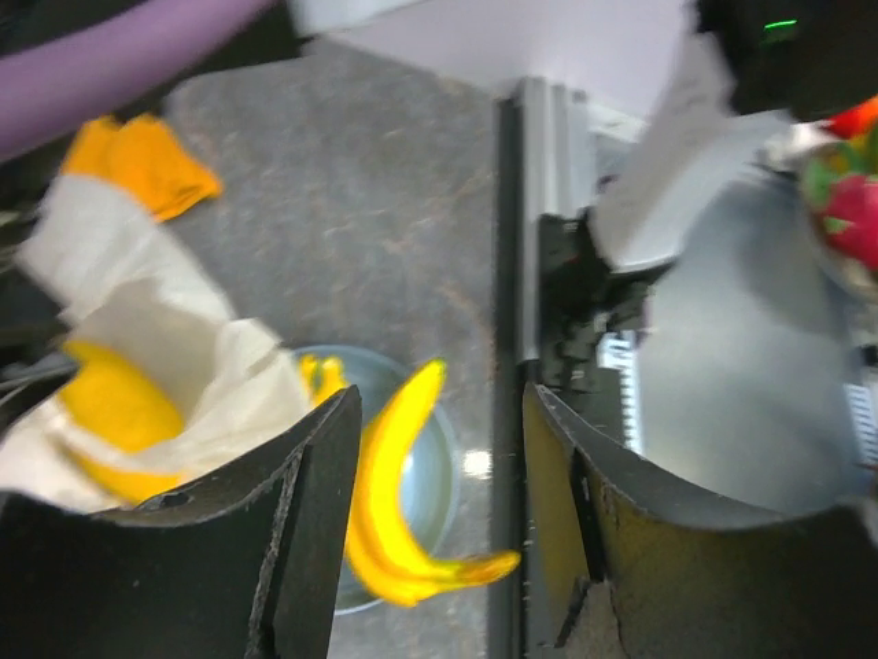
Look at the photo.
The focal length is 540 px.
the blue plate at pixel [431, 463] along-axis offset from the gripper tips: 12.3 centimeters.
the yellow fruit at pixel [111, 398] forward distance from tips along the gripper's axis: 9.1 centimeters.
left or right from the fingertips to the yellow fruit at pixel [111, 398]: Left.
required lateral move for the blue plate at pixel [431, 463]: Left.
